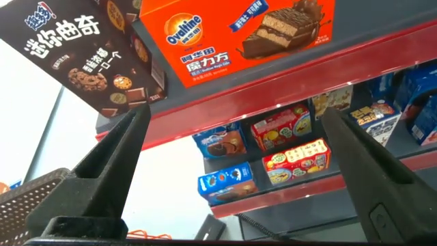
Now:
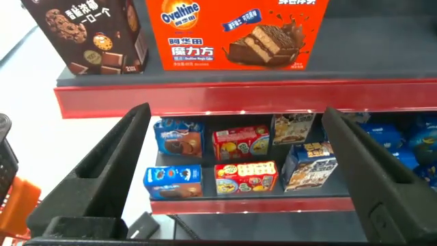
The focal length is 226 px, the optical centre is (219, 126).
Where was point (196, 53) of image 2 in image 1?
[212, 62]
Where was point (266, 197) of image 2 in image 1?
[324, 176]
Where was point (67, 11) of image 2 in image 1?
[84, 67]
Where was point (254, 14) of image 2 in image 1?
[259, 3]
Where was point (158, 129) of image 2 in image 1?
[197, 137]
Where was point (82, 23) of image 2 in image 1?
[99, 72]
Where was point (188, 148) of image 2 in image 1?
[231, 148]
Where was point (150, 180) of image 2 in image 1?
[204, 189]
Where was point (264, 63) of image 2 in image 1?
[284, 49]
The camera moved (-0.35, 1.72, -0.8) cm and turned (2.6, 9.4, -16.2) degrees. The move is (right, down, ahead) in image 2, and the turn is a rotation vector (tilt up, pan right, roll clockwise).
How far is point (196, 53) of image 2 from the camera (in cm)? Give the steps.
Match in image 1: (212, 62)
Lens distortion: small
Without the rotation = (212, 62) rotated by (-2.6, -9.4, 16.2) degrees = (192, 68)
Parallax in y = 68 - 53 = 15 px
Pixels from centre = 68 - 126 = -58 px
Depth = (focal length * move down - pixels from centre * move ahead) / parallax = (226 * 1.72 - (-58) * (-0.8)) / 15 = (388.72 - 46.4) / 15 = 342.32 / 15 = 22.8 cm
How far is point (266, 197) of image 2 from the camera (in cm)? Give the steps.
Match in image 1: (324, 176)
Lens distortion: small
Without the rotation = (324, 176) rotated by (-2.6, -9.4, 16.2) degrees = (265, 205)
Parallax in y = 205 - 197 = 8 px, too small to triangulate
Estimated depth: about 53.1 cm
